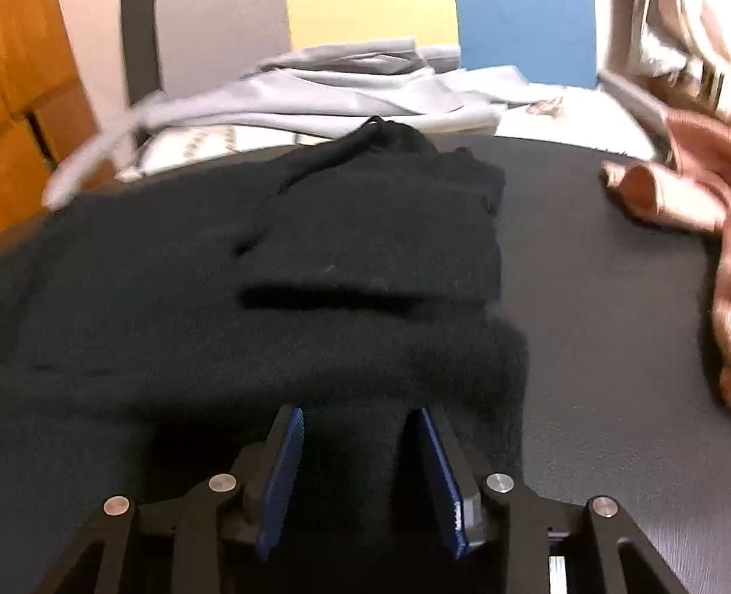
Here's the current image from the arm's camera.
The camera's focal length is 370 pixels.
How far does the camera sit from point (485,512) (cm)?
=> 6.9 centimetres or so.
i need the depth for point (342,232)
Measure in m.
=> Looks like 0.179 metres.
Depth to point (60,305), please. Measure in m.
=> Roughly 0.175 metres from the viewpoint.
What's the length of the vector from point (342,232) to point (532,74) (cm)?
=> Around 82.4 centimetres.
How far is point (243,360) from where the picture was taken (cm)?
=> The depth is 14.0 centimetres.
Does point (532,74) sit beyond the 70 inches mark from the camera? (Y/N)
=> N
